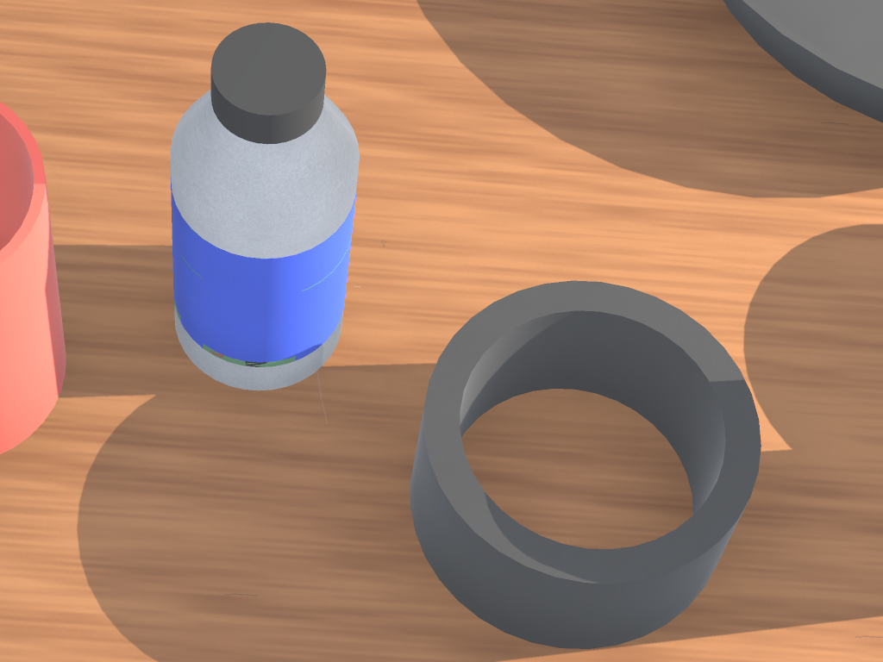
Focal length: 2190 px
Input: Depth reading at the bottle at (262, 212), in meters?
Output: 0.588 metres or so.
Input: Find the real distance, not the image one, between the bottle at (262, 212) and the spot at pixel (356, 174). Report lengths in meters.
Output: The distance is about 0.031 metres.
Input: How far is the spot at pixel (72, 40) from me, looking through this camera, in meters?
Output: About 0.728 metres from the camera.
